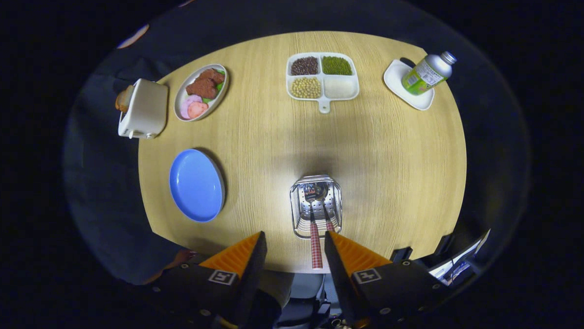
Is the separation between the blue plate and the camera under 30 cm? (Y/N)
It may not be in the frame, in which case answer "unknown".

N

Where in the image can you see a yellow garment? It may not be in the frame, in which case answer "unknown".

unknown

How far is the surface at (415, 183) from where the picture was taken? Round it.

26 cm

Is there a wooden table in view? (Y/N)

Y

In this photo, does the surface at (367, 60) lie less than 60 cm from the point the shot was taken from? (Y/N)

Y

